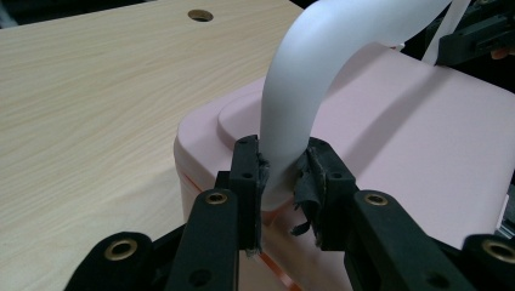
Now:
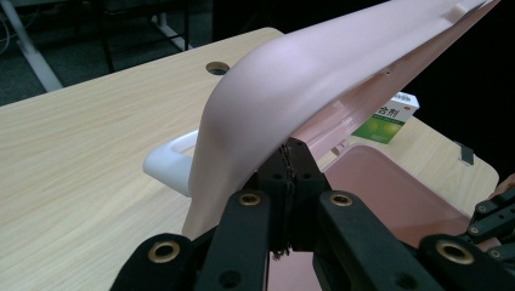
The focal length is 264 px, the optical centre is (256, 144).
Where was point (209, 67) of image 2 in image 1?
[191, 15]
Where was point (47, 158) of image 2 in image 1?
[12, 86]
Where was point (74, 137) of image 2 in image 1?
[43, 69]
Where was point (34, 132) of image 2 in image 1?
out of view
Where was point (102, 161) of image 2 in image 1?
[73, 92]
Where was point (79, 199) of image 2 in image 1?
[47, 125]
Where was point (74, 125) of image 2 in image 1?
[43, 58]
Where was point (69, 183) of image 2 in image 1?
[37, 110]
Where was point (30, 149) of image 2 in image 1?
out of view
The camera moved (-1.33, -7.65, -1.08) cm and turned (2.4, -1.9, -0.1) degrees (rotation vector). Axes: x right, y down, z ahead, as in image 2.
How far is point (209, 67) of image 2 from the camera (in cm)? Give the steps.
Match in image 1: (191, 15)
Lens distortion: small
Corrected for the turn = (191, 15) rotated by (-2.4, 1.9, 0.1) degrees = (202, 29)
Disparity in y = 29 - 67 = -38 px
Pixels from centre = 29 - 144 = -115 px
Depth = (focal length * move down - pixels from centre * move ahead) / disparity = (264 * (-7.65) - (-115) * (-1.08)) / (-38) = (-2019.6 - 124.2) / (-38) = -2143.8 / (-38) = 56.4 cm
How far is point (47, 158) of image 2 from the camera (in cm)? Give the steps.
Match in image 1: (12, 86)
Lens distortion: small
Corrected for the turn = (12, 86) rotated by (-2.4, 1.9, 0.1) degrees = (30, 99)
Disparity in y = 99 - 158 = -59 px
Pixels from centre = 99 - 144 = -45 px
Depth = (focal length * move down - pixels from centre * move ahead) / disparity = (264 * (-7.65) - (-45) * (-1.08)) / (-59) = (-2019.6 - 48.6) / (-59) = -2068.2 / (-59) = 35.1 cm
